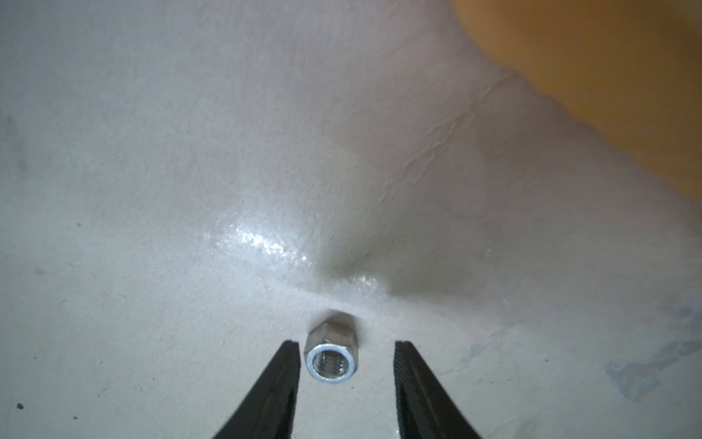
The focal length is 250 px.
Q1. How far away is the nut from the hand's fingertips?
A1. 2.0 centimetres

